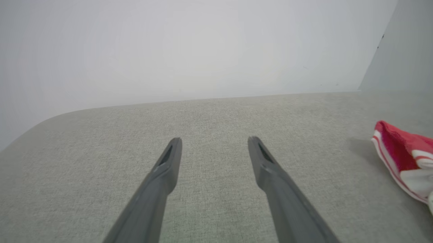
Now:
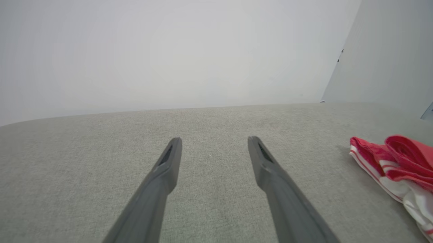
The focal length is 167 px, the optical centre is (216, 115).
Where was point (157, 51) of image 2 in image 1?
[192, 43]
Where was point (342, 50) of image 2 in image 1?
[382, 36]
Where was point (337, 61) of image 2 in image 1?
[376, 47]
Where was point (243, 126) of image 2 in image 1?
[282, 113]
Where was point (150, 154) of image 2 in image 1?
[198, 137]
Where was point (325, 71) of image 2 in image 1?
[363, 59]
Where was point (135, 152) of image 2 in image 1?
[185, 135]
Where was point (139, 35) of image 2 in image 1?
[176, 29]
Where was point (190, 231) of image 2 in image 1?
[247, 203]
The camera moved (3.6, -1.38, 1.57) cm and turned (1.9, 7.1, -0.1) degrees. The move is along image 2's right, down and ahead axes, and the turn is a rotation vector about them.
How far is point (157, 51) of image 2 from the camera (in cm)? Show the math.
Match in image 1: (192, 43)
Lens distortion: small
Without the rotation = (192, 43) rotated by (-1.9, -7.1, 0.1) degrees = (171, 48)
Parallax in x = 171 - 157 = 14 px
Pixels from centre = 171 - 216 = -45 px
Depth = (focal length * move right - pixels from centre * move ahead) / parallax = (167 * 3.6 - (-45) * 1.57) / 14 = (601.2 - (-70.65)) / 14 = 671.85 / 14 = 48.0 cm
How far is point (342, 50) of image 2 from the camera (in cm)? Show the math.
Match in image 1: (382, 36)
Lens distortion: too large to triangulate
Estimated depth ~ 63.3 cm
